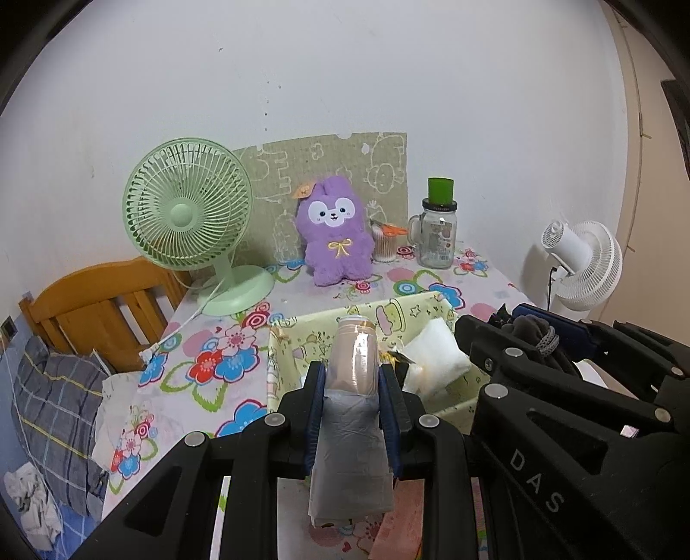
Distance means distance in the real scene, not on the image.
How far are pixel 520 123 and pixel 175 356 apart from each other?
0.97 meters

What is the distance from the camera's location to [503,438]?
0.164 feet

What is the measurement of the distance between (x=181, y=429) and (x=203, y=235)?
0.910 ft

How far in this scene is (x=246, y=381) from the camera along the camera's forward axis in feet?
1.09

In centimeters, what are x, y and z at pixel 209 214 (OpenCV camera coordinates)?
(-20.0, -12.5, 33.3)

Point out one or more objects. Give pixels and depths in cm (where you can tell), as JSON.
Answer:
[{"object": "green fan", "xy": [188, 207], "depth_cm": 30.8}, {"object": "wooden headboard", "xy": [99, 302]}, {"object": "wrapped beige-and-grey soft pack", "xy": [352, 409], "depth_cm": 10.0}, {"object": "purple plush", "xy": [334, 233], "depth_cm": 48.7}, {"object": "glass jar", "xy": [436, 235]}, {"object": "plaid pillow", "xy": [56, 414]}]

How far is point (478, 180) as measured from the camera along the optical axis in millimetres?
581

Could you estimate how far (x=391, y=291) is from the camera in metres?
0.48

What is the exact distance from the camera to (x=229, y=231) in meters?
0.38

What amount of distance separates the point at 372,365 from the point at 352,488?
2.12 inches

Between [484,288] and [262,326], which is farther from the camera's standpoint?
[484,288]

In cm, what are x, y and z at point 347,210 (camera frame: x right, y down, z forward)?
(-0.1, -17.7, 49.9)

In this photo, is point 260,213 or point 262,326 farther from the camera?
point 260,213

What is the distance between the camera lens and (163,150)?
0.26 m

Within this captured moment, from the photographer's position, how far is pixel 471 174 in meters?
0.57

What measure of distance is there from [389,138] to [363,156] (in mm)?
74

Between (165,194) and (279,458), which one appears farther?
(165,194)

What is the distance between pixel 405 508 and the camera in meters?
0.18
